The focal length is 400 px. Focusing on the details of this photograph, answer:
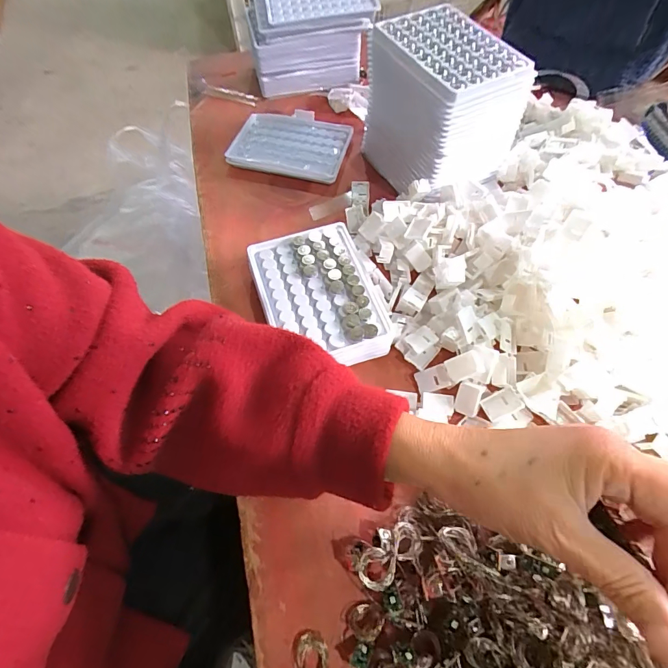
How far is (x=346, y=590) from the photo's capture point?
26.8cm

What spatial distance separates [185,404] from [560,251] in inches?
12.30

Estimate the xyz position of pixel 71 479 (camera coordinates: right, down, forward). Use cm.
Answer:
(-17.3, 9.6, 26.2)

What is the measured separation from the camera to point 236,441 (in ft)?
0.78

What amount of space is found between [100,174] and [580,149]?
4.477 feet

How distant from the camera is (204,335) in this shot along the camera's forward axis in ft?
0.85

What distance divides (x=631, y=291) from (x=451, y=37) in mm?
272

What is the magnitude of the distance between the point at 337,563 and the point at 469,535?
9.1 centimetres

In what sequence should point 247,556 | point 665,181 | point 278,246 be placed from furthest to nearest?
point 665,181, point 278,246, point 247,556

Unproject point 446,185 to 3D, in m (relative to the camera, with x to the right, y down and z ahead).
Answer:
(0.110, -0.146, 0.391)

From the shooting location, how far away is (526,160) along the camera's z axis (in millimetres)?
432

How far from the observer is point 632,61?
490mm

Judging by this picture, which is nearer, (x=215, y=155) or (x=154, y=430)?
(x=154, y=430)

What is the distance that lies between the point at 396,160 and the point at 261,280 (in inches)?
9.85

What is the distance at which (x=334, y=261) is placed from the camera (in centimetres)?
35.1

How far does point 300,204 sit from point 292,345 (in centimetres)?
23.3

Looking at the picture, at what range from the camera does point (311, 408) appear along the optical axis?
231 mm

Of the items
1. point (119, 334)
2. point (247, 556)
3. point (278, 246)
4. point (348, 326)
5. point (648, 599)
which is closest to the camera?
point (648, 599)

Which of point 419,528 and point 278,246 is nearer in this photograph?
point 419,528

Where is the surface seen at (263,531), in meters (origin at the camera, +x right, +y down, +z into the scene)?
(-0.050, 0.141, 0.283)

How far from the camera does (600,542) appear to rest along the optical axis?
169mm

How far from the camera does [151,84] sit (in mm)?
1256

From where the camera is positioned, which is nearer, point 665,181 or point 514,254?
point 514,254
